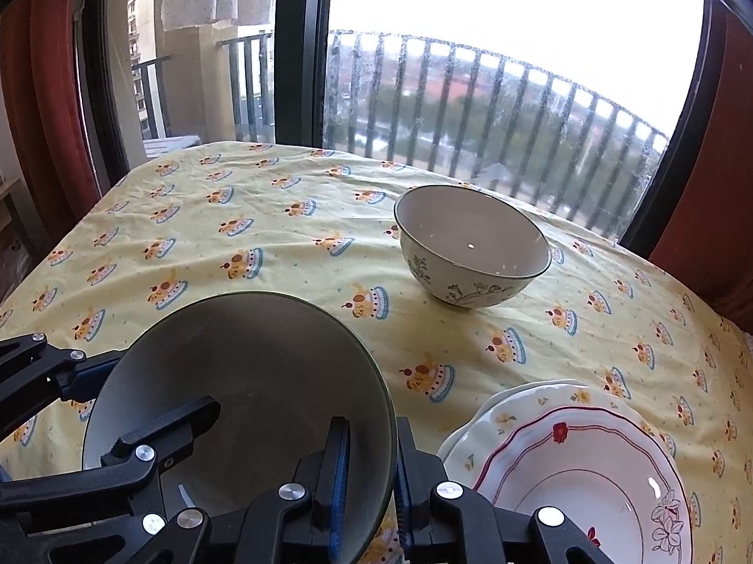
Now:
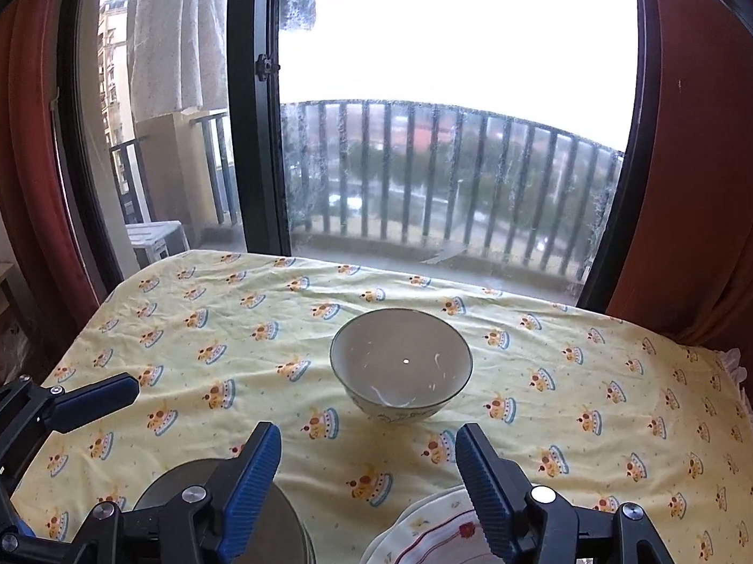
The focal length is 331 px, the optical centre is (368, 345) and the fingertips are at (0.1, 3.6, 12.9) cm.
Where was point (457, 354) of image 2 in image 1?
[533, 240]
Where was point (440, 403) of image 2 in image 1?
[523, 280]
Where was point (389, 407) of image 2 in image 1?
[472, 271]
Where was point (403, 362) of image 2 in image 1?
[469, 246]
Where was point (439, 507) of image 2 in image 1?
[524, 402]
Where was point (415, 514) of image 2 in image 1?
[497, 408]
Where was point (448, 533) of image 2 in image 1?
[541, 434]
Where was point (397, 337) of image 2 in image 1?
[466, 214]
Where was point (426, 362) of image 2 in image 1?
[497, 246]
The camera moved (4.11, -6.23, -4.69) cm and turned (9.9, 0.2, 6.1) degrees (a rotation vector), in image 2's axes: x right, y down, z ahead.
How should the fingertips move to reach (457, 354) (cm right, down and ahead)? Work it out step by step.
Same point in image 1: (533, 240)
Lens distortion: too large to triangulate
Depth by eye ≈ 29.0 cm
Right of the camera ≈ 8.0 cm
Down from the camera ≈ 0.8 cm
From the fingertips = (right, down, depth) - fingertips = (8.0, 0.8, 29.0) - (0.1, 3.6, 12.9) = (7.9, -2.8, 16.1) cm
Between the fingers? no
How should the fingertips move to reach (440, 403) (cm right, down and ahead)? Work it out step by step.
Same point in image 1: (523, 280)
Lens distortion: too large to triangulate
Depth by eye ≈ 23.9 cm
Right of the camera ≈ 5.4 cm
Down from the camera ≈ 4.3 cm
From the fingertips = (right, down, depth) - fingertips = (5.4, 4.3, 23.9) - (0.1, 3.6, 12.9) = (5.3, 0.7, 11.0) cm
Between the fingers? no
